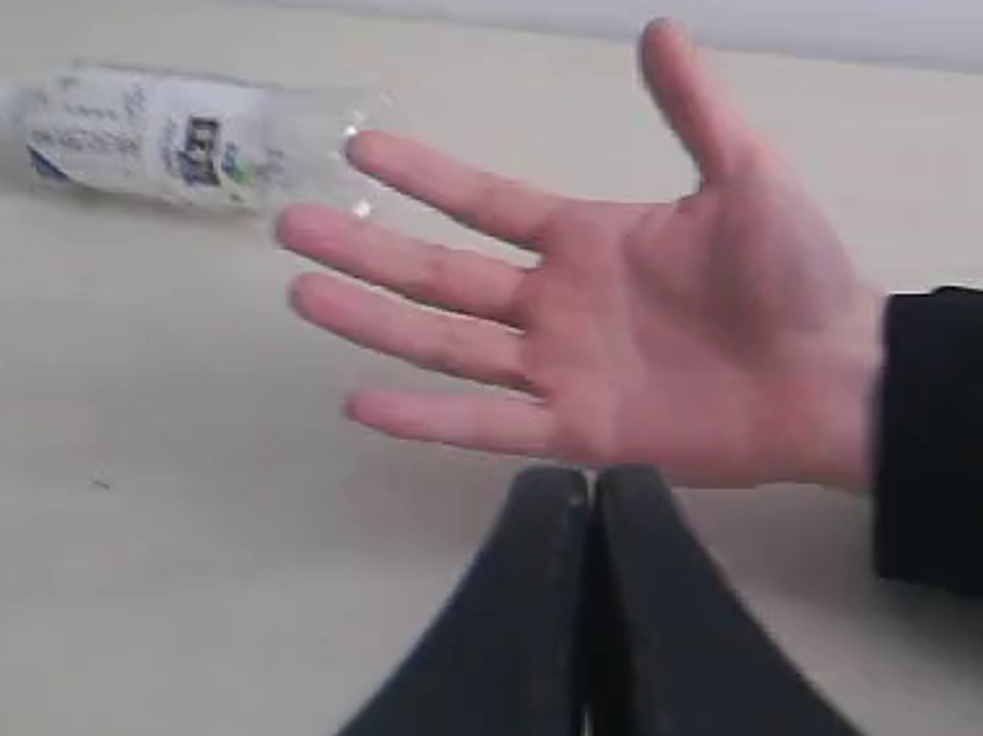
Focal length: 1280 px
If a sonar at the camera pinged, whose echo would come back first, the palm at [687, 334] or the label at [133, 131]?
The palm.
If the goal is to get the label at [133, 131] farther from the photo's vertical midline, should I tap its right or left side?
Right.
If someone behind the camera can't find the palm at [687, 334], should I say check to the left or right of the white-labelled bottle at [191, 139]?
Right.
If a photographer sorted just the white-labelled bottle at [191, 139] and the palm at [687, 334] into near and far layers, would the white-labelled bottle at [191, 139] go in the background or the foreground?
The background.
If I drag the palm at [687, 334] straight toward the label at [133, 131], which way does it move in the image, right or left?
Left.
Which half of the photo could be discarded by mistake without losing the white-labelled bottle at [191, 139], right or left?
Right.
